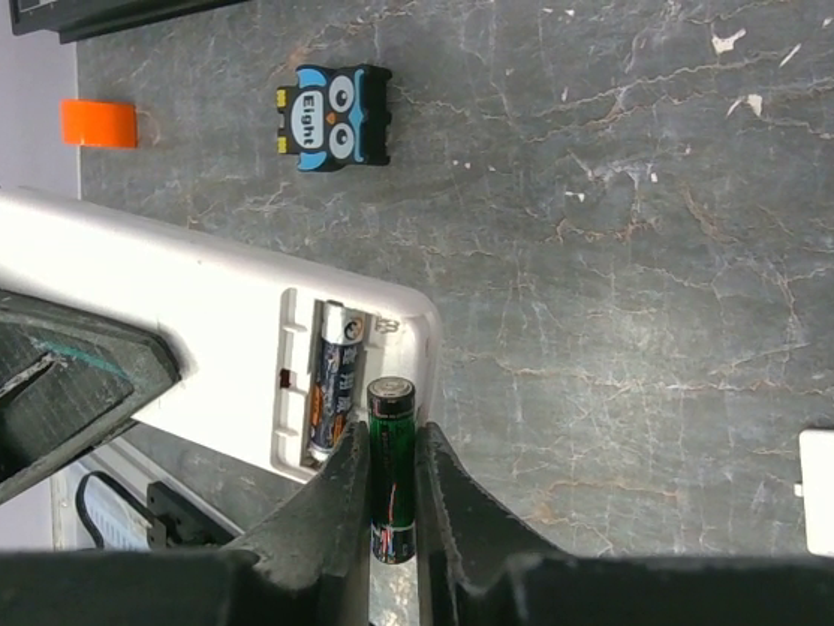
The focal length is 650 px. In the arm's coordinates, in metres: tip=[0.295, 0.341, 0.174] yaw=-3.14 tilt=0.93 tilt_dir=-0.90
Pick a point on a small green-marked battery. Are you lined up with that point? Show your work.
Small green-marked battery: pixel (390, 393)
Going straight down, the gripper lands at: (643, 339)
Gap right in the picture ≈ 0.009 m, ignoring height (the point only appears left of the landing spot because of the viewpoint)
Gap up in the picture ≈ 0.014 m, ignoring height (the point only appears below the landing spot because of the viewpoint)
Picture right, in the arm's axes = (cos(yaw), sin(yaw)) = (cos(-3.14), sin(-3.14)) = (-1.000, -0.002)
Picture up, in the arm's axes = (-sin(yaw), cos(yaw)) = (0.002, -1.000)
Move = gap right × picture right + gap up × picture up = 0.009 × (-1.000, -0.002) + 0.014 × (0.002, -1.000) = (-0.009, -0.014) m
Target = tip + move = (0.295, 0.341) + (-0.009, -0.014) = (0.286, 0.327) m
Distance to move = √((-0.009)² + (-0.014)²) = 0.017 m
Lined up (within 0.02 m)? 0.017 < 0.02, so yes
